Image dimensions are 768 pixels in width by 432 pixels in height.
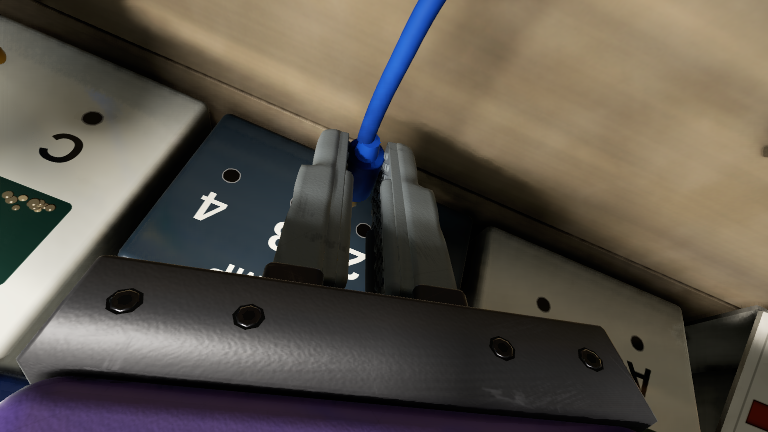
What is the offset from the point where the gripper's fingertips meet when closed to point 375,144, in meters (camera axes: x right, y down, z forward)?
(0.006, -0.006, -0.017)

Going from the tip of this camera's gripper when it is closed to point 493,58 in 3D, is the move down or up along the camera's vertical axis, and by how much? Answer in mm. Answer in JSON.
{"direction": "up", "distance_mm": 50}

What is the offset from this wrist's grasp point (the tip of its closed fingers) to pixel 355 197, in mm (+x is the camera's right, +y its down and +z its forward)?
(-3, 12, 6)

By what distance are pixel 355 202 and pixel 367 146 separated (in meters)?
0.042

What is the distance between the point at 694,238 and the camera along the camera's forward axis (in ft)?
0.725

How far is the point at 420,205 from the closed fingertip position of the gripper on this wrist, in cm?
4.6

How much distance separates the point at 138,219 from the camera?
216 millimetres

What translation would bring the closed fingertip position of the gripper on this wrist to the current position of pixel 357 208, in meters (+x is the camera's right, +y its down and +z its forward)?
(-0.007, 0.015, 0.085)

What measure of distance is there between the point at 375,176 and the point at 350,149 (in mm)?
14

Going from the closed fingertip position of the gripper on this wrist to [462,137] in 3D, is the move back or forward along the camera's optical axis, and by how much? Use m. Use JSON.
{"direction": "forward", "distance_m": 0.057}

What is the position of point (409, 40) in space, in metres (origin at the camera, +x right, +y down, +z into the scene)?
(0.007, -0.047, 0.102)

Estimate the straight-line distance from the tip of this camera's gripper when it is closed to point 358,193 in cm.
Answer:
1.1

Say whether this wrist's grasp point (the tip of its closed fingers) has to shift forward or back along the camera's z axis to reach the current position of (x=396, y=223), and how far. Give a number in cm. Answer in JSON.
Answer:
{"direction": "back", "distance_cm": 4.7}

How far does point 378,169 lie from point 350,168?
0.011m

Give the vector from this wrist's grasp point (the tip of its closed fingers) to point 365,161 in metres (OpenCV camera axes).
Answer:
(0.002, -0.001, -0.012)

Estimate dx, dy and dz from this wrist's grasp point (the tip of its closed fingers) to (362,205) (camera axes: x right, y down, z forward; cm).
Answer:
(-0.4, 1.3, 8.7)

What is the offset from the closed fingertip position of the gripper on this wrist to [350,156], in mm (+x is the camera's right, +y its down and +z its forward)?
(-3, -3, -12)

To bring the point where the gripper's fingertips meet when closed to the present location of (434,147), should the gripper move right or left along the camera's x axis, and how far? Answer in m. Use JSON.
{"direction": "right", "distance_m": 0.038}

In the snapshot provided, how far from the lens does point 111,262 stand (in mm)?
61

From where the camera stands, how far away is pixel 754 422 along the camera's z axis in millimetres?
247
